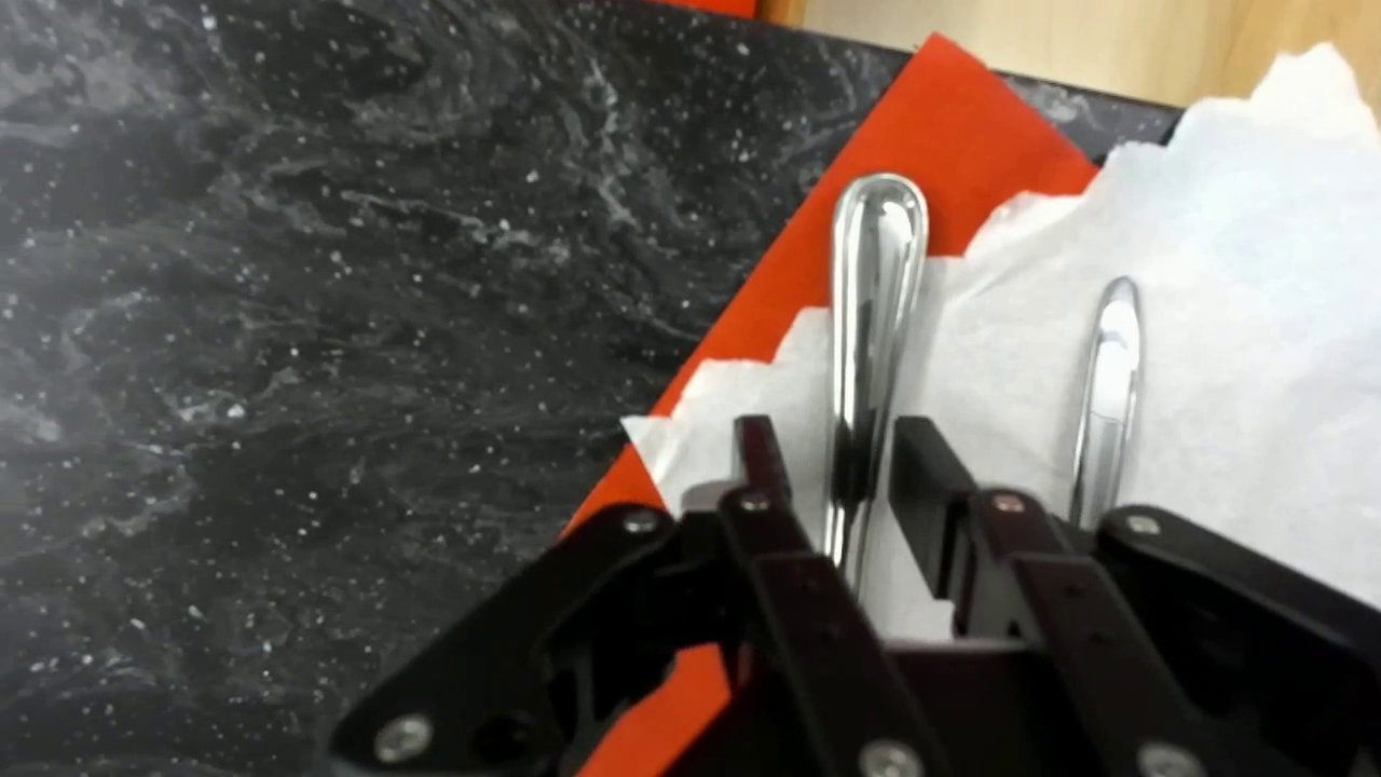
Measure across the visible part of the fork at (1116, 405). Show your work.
Physical size ≈ 1.3 cm
Endpoints: (1084, 400), (1135, 408)
Apparent size = √((1135 - 1084)² + (408 - 400)²) = 52 px
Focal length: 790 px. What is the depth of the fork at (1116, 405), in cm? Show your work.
Distance from the camera = focal length × physical size / apparent size = 790 × 1.3 / 52 = 19.8 cm
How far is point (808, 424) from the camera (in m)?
0.179
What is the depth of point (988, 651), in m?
0.096
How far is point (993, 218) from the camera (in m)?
0.182
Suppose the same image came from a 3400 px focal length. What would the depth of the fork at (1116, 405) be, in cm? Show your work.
Distance from the camera = focal length × physical size / apparent size = 3400 × 1.3 / 52 = 85.0 cm
